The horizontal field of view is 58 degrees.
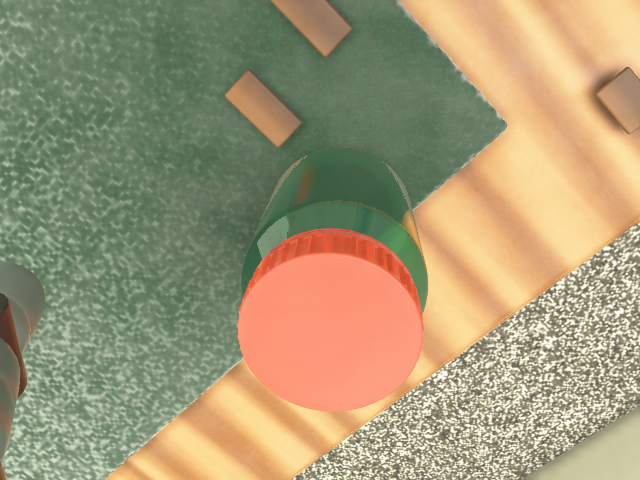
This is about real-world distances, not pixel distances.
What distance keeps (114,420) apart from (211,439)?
68mm

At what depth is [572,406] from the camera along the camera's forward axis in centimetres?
124.4

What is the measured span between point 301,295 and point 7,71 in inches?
8.81

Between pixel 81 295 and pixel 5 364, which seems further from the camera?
pixel 81 295

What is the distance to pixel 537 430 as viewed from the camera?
1.274 meters

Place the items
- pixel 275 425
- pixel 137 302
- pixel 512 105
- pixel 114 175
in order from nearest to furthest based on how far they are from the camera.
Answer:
1. pixel 512 105
2. pixel 114 175
3. pixel 137 302
4. pixel 275 425

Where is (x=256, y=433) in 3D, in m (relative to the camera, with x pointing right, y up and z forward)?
(-0.045, -0.137, 0.408)

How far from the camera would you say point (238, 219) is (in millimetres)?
337

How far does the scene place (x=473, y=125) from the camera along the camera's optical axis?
30.7 centimetres

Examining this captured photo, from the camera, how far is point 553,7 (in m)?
0.290

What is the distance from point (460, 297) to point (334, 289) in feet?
0.574

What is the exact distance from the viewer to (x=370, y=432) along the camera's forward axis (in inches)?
51.39

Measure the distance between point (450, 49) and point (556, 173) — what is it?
0.092 m

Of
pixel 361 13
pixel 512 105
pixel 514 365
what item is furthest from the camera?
pixel 514 365

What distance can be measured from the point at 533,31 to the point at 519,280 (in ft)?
0.467

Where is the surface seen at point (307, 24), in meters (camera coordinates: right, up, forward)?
(-0.006, 0.108, 0.290)

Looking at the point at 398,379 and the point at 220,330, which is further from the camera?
the point at 220,330

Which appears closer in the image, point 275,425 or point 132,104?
point 132,104

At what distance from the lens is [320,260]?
19.9cm

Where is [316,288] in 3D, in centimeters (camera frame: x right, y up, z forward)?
(-0.1, -1.7, 20.3)

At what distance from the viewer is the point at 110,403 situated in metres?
0.395

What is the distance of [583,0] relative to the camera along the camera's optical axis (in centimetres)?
28.8

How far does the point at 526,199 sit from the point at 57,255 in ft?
0.923
